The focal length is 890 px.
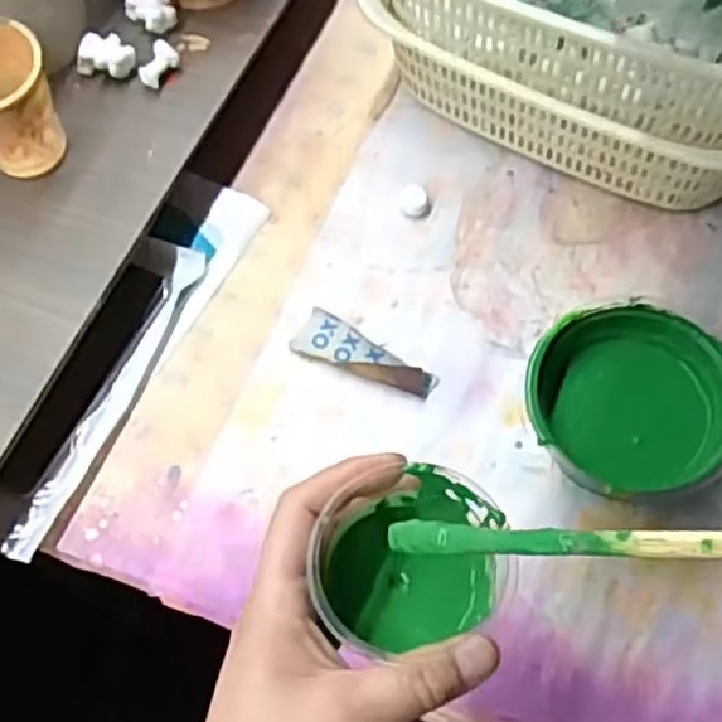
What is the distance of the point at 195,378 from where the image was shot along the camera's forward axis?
555 millimetres

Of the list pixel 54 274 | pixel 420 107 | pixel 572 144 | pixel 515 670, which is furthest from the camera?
pixel 420 107

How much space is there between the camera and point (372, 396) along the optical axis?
54.4cm

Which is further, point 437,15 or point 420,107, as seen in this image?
point 420,107

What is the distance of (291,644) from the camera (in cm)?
27.4

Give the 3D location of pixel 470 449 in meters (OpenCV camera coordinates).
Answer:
(0.065, 0.052, 0.522)

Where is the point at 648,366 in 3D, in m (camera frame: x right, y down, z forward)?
(0.163, 0.003, 0.500)

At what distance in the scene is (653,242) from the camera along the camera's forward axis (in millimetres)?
592

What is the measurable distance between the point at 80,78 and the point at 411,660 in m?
0.480

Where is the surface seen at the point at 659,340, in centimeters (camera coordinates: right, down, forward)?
(17.1, -1.1, 50.4)

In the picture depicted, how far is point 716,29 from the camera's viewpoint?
1.806ft

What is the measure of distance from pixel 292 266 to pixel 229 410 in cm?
11.0

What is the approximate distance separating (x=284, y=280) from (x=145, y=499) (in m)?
0.168

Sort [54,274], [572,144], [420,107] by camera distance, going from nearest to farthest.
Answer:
[54,274], [572,144], [420,107]

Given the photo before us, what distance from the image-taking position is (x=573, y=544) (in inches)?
9.08

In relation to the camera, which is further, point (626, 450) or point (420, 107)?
point (420, 107)

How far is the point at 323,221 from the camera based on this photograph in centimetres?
60.7

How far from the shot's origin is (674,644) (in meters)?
0.468

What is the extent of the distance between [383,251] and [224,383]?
0.138 m

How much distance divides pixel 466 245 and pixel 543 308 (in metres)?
0.069

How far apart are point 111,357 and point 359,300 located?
15.8 cm

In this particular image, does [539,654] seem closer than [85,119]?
Yes

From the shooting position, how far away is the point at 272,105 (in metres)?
0.658
